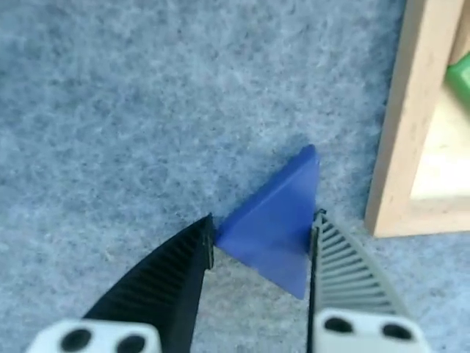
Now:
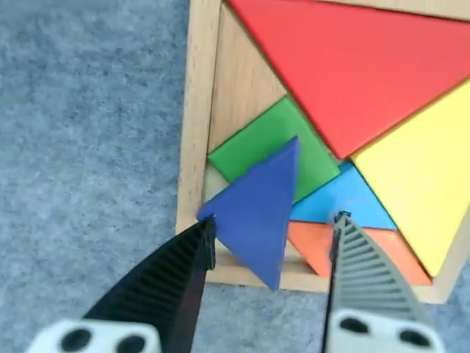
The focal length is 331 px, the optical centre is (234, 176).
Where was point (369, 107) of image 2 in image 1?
out of view
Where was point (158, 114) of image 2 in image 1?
[362, 23]
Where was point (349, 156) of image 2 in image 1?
out of view
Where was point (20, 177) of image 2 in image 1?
[173, 150]
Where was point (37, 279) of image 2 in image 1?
hidden
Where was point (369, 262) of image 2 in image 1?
on the gripper
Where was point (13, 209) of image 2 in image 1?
[165, 191]
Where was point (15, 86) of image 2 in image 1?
[159, 20]
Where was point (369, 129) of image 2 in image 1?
out of view
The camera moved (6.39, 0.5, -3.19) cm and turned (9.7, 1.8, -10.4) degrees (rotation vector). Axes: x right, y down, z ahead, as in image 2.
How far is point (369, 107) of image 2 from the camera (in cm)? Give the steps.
Same point in image 1: out of view, so can't triangulate
Estimated depth ≈ 11.2 cm
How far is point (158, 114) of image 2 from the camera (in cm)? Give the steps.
Same point in image 1: (362, 23)
Lens distortion: small
Without the rotation = (362, 23) rotated by (-9.7, -1.8, 10.4) degrees = (363, 110)
Parallax in x = 363 - 158 = 205 px
Pixels from centre = 363 - 234 = 129 px
Depth = (focal length × move right - pixels from centre × move ahead) / parallax = (331 × 6.39 - 129 × (-3.19)) / 205 = (2115.09 - (-411.51)) / 205 = 2526.6 / 205 = 12.3 cm
